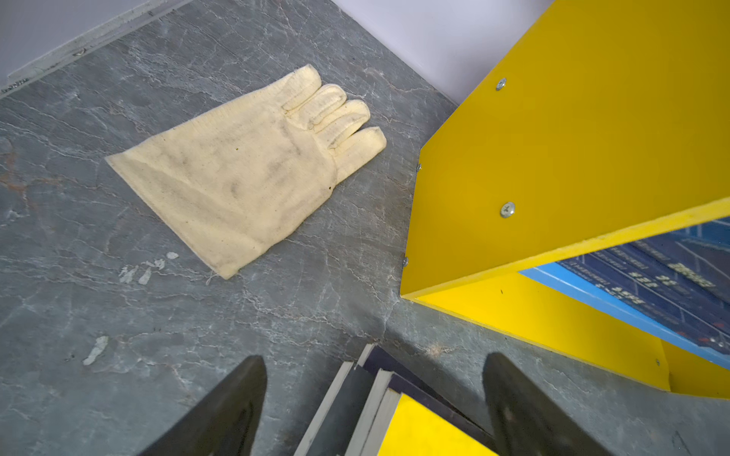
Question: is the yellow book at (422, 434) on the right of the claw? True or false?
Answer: true

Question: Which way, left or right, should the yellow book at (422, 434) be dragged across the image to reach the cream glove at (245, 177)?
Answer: left

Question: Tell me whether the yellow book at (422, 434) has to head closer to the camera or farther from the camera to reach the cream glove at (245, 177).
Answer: farther

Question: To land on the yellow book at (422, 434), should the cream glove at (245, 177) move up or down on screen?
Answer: down

